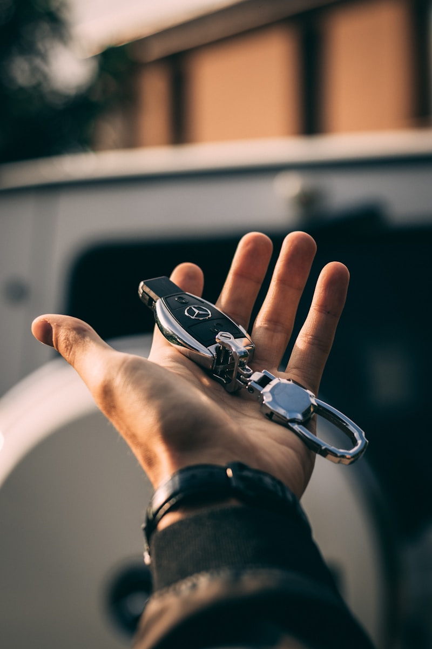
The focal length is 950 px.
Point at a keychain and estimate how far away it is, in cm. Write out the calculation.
Location: (235, 369)
Opposite edges: (140, 285), (357, 458)
Span in pixels = √((357 - 140)² + (458 - 285)²) = 278 px
True span ≈ 15.3 cm
Distance from the camera = focal length × true span / span in pixels = 950 × 15.3 / 278 = 52.3 cm
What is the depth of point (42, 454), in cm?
60.3
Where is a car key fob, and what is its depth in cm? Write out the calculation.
Location: (198, 330)
Opposite edges: (143, 281), (248, 370)
Span in pixels = √((248 - 143)² + (370 - 281)²) = 138 px
True span ≈ 7.8 cm
Distance from the camera = focal length × true span / span in pixels = 950 × 7.8 / 138 = 53.7 cm
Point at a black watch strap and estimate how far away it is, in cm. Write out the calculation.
Location: (220, 489)
Opposite edges: (152, 498), (288, 488)
Span in pixels = √((288 - 152)² + (498 - 488)²) = 136 px
True span ≈ 6.5 cm
Distance from the camera = focal length × true span / span in pixels = 950 × 6.5 / 136 = 45.4 cm
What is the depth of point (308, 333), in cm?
53.2
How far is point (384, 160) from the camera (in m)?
0.714
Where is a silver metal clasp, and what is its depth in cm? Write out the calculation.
Location: (302, 411)
Opposite edges: (250, 377), (361, 455)
Span in pixels = √((361 - 250)² + (455 - 377)²) = 136 px
True span ≈ 7.2 cm
Distance from the camera = focal length × true span / span in pixels = 950 × 7.2 / 136 = 50.3 cm
